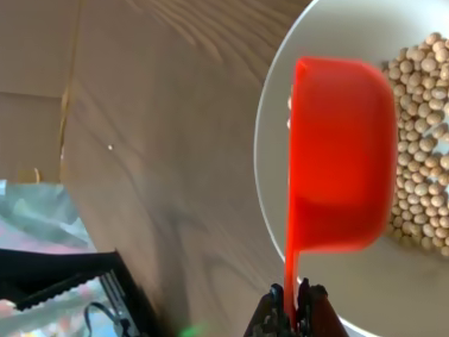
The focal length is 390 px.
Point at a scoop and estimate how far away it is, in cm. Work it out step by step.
Position in the image: (342, 137)
Edges: (288, 191), (390, 195)
Span in pixels = √((390 - 288)² + (195 - 191)²) = 102 px
Actual span ≈ 2.6 cm
Depth = focal length × actual span / span in pixels = 390 × 2.6 / 102 = 9.9 cm
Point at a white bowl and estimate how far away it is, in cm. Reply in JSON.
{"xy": [419, 299], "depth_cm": 19.4}
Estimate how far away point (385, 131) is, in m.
0.095
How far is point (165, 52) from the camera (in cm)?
50.6
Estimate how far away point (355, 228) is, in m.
0.095
